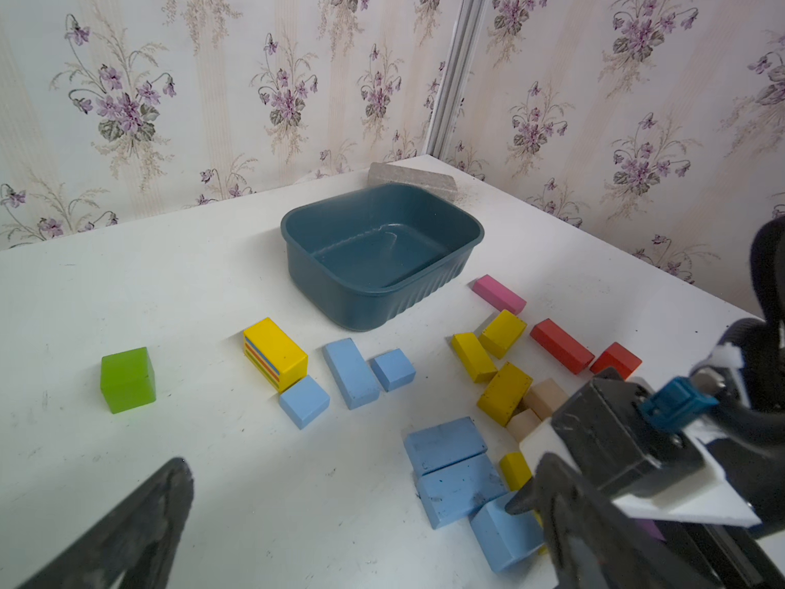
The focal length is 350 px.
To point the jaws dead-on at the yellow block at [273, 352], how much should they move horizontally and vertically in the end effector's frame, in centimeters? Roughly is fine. left: 8 centimeters and down: 10 centimeters
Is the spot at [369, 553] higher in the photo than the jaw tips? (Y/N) N
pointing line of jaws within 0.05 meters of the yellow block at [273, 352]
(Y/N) N
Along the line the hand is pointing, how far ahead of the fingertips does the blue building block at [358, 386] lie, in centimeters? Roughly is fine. around 16 centimeters
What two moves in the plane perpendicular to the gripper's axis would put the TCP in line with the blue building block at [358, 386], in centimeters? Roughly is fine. left: 1 centimeter; down: 13 centimeters
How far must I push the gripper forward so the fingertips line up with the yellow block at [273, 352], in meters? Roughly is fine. around 0.17 meters
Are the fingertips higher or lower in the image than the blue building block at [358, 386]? lower
